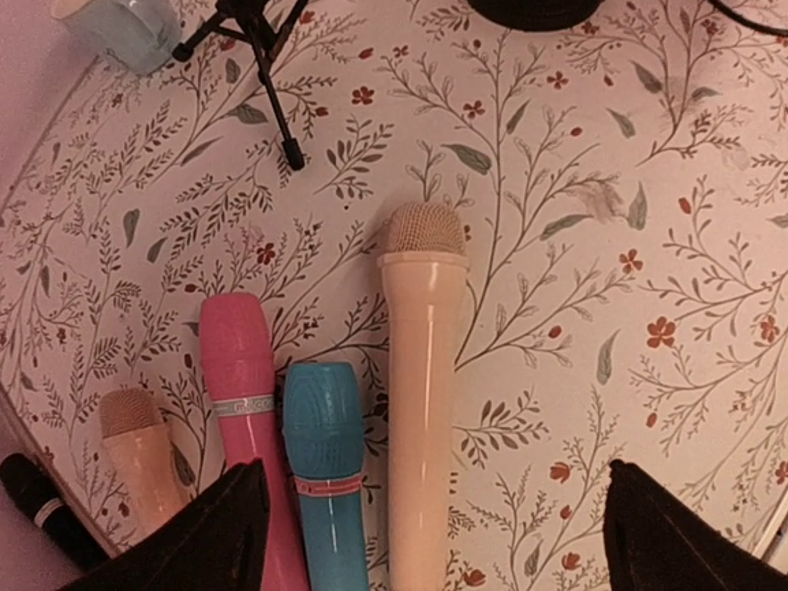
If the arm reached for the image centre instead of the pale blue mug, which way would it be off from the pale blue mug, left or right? right
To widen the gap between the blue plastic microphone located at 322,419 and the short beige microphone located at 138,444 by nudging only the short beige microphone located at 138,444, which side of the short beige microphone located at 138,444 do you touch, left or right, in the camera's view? right
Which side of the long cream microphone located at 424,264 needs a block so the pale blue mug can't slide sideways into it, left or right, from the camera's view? left
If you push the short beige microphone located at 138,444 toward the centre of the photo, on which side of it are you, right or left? left
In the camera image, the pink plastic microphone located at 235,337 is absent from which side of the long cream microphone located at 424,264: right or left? right
